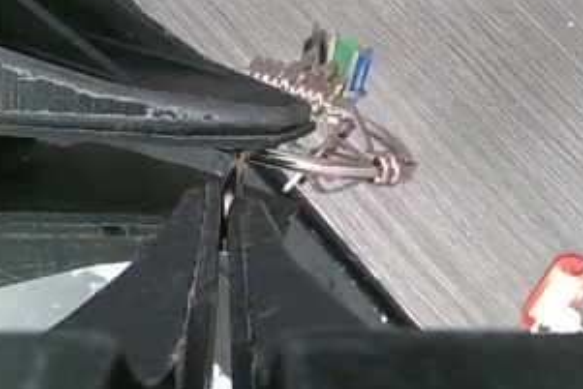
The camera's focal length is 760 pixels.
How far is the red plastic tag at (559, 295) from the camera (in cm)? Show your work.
Real size: about 2.4 cm
Opposite edges: (539, 282), (577, 307)
Size in pixels = sqrt((577 - 539)^2 + (307 - 282)^2) = 45 px
Depth = focal length * real size / size in pixels = 760 * 2.4 / 45 = 40.5 cm
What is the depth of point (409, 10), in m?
0.424
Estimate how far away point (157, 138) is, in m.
0.153
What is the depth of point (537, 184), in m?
0.409
